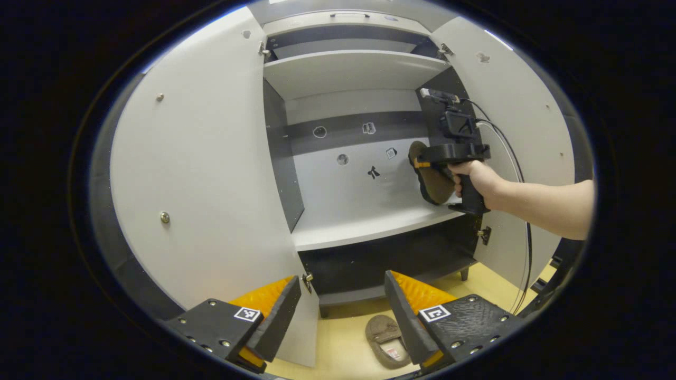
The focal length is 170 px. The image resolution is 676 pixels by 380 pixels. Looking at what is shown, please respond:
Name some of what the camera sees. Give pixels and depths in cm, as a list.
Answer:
- cabinet (364, 227): 34.2 cm

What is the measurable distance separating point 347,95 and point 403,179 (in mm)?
405

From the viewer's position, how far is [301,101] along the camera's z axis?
20.23 inches

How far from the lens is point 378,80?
1.453 feet

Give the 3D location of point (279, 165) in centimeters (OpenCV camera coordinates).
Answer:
(-13.8, -7.4, 37.5)

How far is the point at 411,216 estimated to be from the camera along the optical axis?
13.68 inches

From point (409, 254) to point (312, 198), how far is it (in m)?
0.39

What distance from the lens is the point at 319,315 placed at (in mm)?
362

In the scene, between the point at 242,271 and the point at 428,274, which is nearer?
the point at 242,271

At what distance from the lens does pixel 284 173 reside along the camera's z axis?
1.372ft

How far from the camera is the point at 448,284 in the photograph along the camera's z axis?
1.250ft

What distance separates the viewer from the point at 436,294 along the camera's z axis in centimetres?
8.1

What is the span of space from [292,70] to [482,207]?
1.807 ft

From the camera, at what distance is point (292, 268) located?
0.27 meters

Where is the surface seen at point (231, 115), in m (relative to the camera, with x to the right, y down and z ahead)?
(-0.132, -0.109, 0.157)

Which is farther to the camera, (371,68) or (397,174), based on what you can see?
(397,174)

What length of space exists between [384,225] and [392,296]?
234 millimetres
